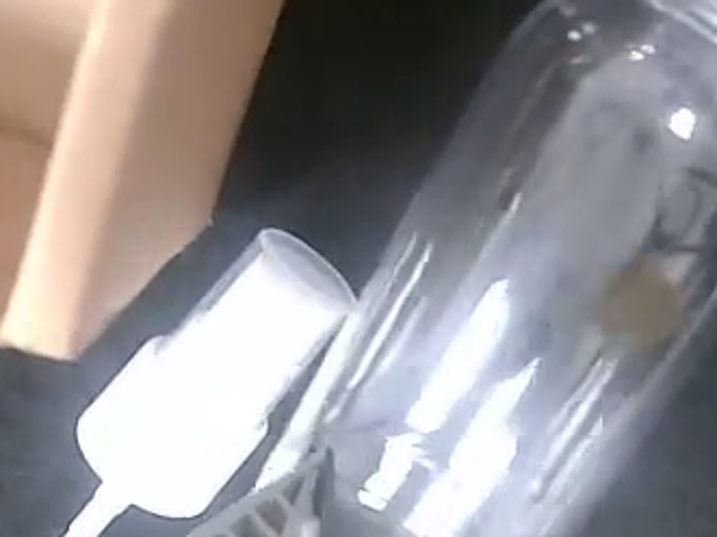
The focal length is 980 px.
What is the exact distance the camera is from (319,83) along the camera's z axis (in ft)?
0.480

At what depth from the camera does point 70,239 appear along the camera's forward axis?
9.7 centimetres

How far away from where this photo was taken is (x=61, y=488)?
17.8cm

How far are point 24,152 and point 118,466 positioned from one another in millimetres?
50

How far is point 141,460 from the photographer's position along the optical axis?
14.3cm

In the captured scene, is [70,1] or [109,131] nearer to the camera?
[109,131]

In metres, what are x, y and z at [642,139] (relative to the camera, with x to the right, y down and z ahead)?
(0.031, -0.014, 0.107)

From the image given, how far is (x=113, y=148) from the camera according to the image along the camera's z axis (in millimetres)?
94

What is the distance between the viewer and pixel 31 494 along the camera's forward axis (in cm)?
17.9

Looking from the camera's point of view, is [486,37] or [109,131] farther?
[486,37]

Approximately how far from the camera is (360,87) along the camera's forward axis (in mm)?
145

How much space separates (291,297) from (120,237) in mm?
40

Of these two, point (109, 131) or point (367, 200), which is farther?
point (367, 200)

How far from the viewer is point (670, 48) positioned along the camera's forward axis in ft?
0.354

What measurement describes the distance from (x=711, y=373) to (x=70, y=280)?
9.7 centimetres

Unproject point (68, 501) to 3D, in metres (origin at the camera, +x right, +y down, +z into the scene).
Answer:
(-0.052, 0.042, 0.178)

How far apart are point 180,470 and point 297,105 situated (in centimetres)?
5.6

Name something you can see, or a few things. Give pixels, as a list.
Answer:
- capless clear bottle (594, 260)
